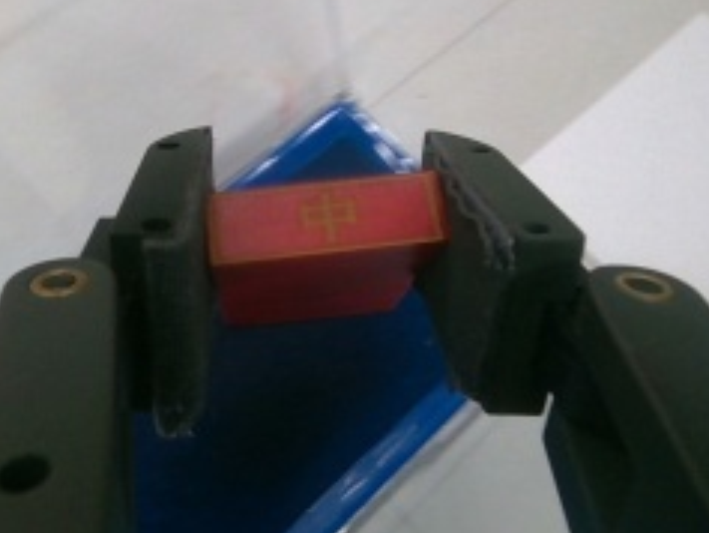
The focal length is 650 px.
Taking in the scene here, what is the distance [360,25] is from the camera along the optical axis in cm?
21.7

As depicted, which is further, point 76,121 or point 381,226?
point 76,121

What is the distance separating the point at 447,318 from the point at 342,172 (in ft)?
0.29

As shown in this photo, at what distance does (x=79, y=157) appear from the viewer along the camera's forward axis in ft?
0.61

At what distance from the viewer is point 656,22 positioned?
235 mm

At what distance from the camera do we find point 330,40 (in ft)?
0.70

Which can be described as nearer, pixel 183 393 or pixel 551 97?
pixel 183 393

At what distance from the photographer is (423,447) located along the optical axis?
0.16m

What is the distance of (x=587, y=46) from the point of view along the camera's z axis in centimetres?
22.7

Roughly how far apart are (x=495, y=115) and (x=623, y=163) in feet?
0.14

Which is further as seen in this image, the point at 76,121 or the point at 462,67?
the point at 462,67

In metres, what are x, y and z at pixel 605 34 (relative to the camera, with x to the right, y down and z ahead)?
(0.085, -0.079, 0.230)

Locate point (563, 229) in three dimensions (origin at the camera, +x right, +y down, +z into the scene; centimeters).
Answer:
(2.6, -0.5, 8.6)

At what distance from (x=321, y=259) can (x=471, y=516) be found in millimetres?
100

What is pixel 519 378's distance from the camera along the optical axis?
0.09 metres

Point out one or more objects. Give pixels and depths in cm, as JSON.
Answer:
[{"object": "red block", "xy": [327, 223], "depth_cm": 9.9}, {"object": "blue tray", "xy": [297, 411], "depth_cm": 15.7}]

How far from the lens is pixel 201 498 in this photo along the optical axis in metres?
0.15

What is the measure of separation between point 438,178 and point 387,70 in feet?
0.39
